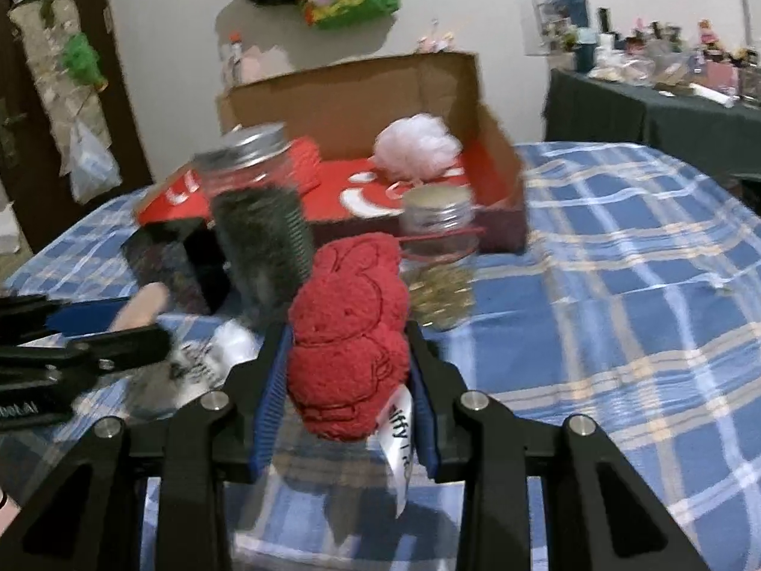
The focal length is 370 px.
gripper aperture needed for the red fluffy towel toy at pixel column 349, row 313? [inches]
1.2 inches
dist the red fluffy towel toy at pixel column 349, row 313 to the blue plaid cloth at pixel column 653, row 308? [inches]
7.8 inches
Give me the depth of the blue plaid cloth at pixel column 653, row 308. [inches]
6.4 inches
